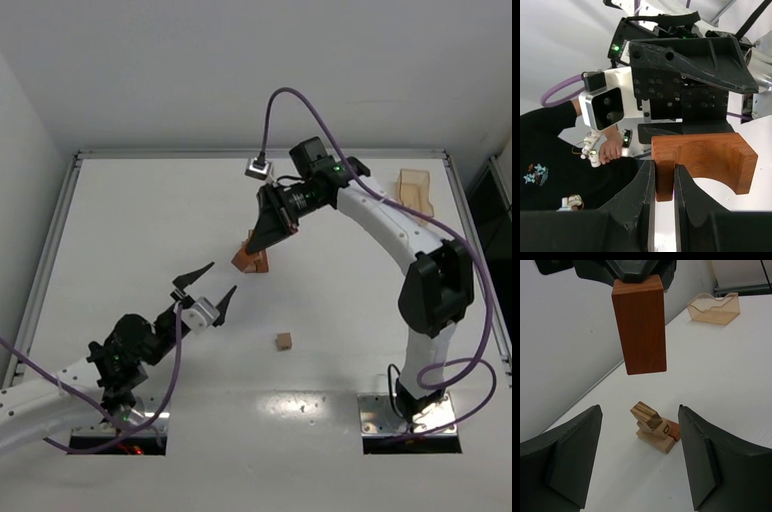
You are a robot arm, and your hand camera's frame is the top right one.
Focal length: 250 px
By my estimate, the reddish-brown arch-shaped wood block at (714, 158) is 15.5 cm from the camera.
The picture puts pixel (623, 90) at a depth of 28.4 cm.
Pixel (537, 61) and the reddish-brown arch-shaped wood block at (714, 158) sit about 152.6 cm from each other.
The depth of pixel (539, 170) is 99.0 cm.
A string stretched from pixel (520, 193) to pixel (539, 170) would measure 10.4 cm.
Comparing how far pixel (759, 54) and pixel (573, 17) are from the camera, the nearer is pixel (759, 54).
